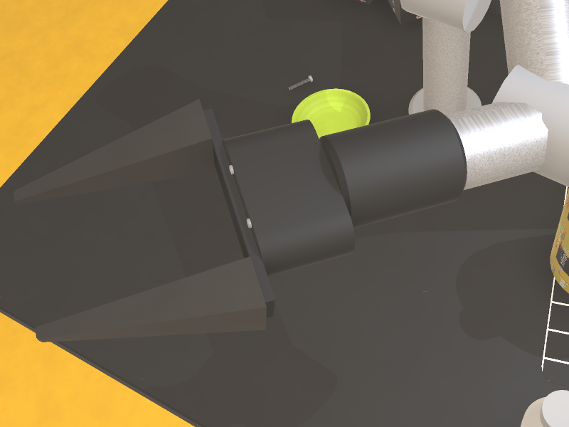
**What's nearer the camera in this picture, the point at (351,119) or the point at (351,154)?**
the point at (351,154)

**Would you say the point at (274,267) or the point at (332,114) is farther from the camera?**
The point at (332,114), it's more distant.

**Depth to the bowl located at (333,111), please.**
Around 81.9 centimeters.

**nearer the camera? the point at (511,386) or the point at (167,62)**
The point at (511,386) sits closer.

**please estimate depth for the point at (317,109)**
Somewhere near 82.1 centimeters.

